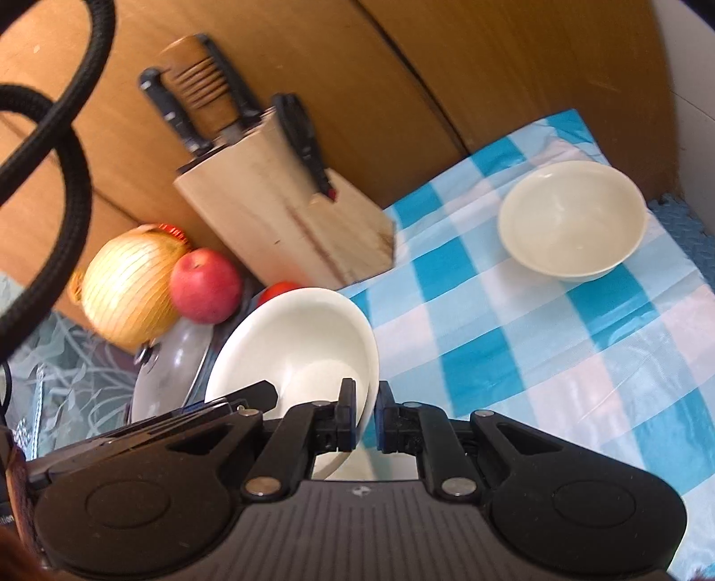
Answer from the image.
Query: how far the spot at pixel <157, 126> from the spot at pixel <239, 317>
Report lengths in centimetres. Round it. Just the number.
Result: 24
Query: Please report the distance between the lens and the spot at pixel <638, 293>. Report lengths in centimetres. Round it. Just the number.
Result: 17
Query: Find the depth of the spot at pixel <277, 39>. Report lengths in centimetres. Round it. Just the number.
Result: 24
